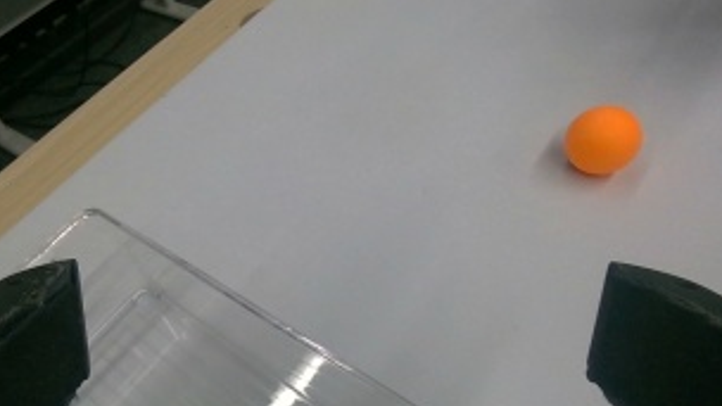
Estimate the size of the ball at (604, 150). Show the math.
True size ≈ 4.1 cm
Opposite edges: (604, 105), (604, 176)
Apparent size = 176 - 105 = 71 px
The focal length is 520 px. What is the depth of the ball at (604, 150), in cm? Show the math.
Distance = focal length · true size / apparent size = 520 · 4.1 / 71 = 30.0 cm
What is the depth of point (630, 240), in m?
0.290
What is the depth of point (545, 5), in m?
0.426
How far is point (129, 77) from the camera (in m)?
0.510
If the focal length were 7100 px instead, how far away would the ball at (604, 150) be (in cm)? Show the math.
Distance = focal length · true size / apparent size = 7100 · 4.1 / 71 = 410.0 cm
